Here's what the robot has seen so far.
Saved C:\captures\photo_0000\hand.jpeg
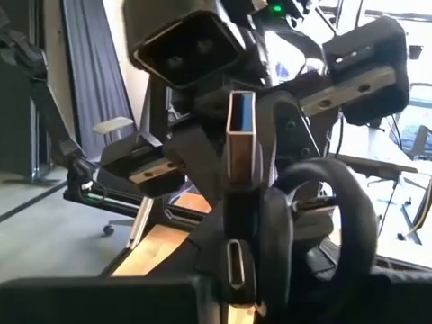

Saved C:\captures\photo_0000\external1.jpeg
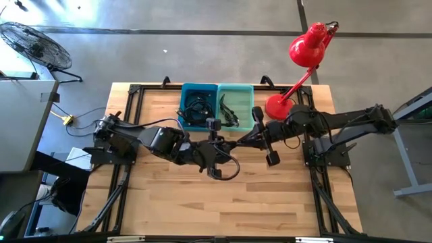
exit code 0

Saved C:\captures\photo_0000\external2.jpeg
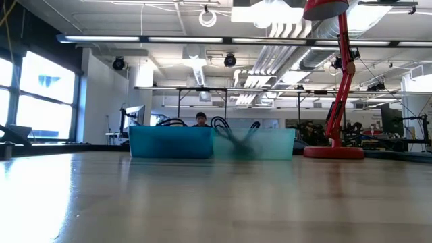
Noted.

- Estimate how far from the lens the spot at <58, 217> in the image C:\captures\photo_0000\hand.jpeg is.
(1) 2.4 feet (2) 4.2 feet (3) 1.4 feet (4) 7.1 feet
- 4
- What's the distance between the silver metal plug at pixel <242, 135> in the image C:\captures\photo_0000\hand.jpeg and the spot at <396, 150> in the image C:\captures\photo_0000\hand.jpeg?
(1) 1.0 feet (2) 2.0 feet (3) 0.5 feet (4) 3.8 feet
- 4
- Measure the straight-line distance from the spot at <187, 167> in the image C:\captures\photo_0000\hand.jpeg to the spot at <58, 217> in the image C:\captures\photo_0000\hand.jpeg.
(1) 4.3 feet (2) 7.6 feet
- 2
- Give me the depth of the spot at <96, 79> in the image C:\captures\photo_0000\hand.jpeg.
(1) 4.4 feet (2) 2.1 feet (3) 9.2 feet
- 3
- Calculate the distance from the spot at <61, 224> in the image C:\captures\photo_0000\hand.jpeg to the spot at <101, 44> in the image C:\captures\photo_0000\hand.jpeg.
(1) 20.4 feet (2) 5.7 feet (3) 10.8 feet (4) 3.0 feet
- 2
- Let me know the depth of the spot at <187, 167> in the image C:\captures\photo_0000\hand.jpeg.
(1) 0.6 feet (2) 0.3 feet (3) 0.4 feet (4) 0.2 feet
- 1
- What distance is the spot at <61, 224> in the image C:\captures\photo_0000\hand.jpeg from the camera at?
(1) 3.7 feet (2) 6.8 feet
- 2
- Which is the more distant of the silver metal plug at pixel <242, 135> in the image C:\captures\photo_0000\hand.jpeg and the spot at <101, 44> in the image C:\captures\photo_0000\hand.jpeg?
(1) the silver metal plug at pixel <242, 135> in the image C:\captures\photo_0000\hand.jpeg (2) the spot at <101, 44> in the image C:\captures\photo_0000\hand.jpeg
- 2
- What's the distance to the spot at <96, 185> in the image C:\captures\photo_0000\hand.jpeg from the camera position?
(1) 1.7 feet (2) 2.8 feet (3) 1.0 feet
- 2
